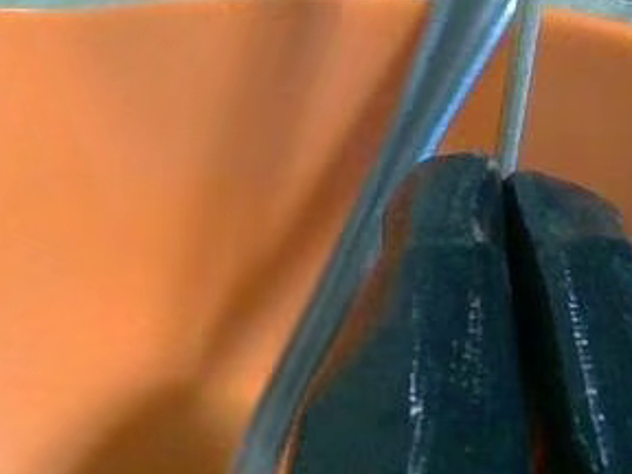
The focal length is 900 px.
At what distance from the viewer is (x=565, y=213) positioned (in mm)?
83

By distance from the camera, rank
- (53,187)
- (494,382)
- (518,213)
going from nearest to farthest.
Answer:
(494,382) < (518,213) < (53,187)

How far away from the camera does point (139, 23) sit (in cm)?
16.4

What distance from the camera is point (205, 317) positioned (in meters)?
0.169

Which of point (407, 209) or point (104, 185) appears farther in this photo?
point (104, 185)

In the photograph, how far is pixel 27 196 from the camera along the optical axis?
0.164 metres

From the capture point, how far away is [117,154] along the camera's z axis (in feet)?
0.544

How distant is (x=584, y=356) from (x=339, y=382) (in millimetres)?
18

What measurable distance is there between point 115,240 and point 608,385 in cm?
12.0

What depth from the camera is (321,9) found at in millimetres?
154

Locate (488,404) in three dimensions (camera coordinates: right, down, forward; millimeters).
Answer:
(12, 11, 62)

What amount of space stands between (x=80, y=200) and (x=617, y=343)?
0.120 m

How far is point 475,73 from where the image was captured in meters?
0.142

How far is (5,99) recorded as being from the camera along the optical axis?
0.164 metres

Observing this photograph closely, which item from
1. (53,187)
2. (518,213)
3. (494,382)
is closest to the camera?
(494,382)

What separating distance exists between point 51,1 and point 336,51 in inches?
6.29

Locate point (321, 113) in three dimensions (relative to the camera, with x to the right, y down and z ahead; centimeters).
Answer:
(0.1, -2.2, 15.7)

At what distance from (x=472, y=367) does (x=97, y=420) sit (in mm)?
116

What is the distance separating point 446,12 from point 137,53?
2.26 inches

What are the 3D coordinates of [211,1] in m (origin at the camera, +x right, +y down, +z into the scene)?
(-0.019, -0.043, 0.162)

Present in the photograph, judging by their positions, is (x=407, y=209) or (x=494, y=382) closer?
(x=494, y=382)

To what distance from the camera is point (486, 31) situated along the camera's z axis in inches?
5.50

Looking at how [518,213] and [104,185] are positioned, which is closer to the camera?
[518,213]
